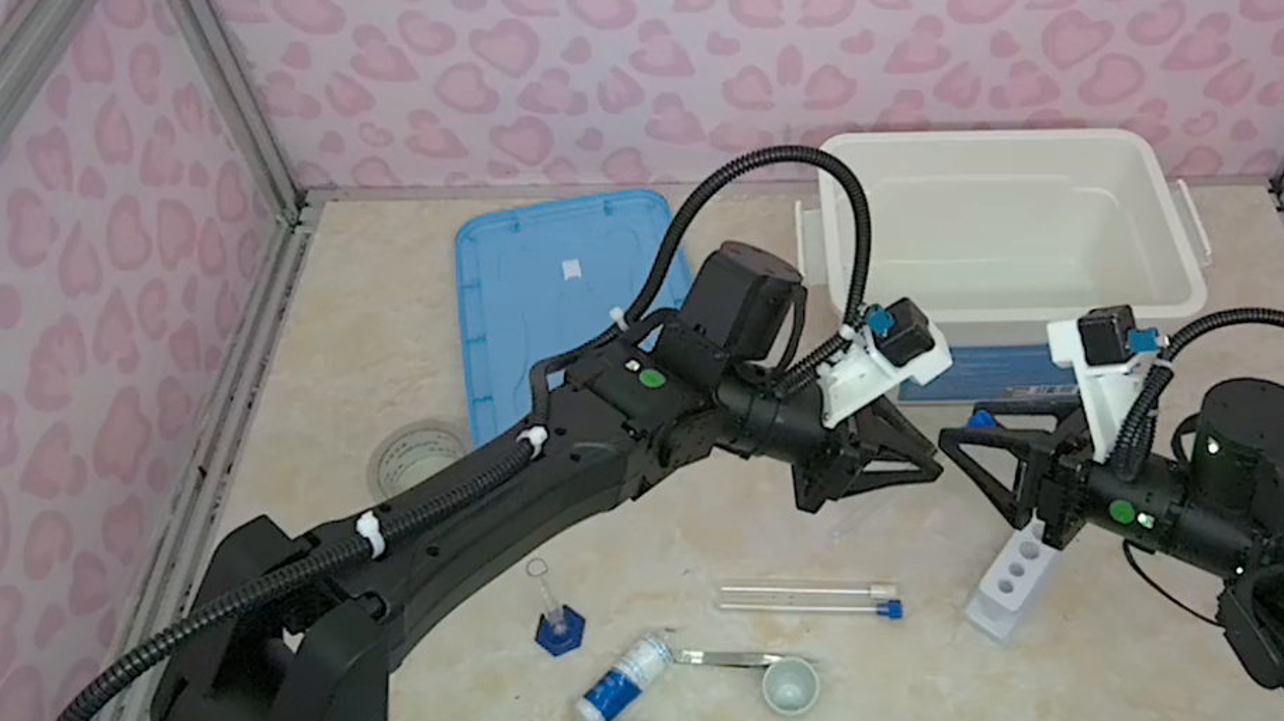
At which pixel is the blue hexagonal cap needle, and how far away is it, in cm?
(557, 630), 89.4 cm
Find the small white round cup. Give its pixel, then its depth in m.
(791, 686), 0.856 m
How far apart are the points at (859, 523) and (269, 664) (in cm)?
58.0
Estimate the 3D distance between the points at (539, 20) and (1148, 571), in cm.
77.6
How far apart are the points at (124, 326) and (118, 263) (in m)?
0.06
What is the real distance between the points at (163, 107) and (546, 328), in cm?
42.8
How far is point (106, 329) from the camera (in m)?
0.94
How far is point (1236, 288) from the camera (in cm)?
113.5
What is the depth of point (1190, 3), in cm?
108.3
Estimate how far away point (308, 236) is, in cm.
121.1
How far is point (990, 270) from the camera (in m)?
1.17
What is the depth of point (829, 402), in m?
0.70
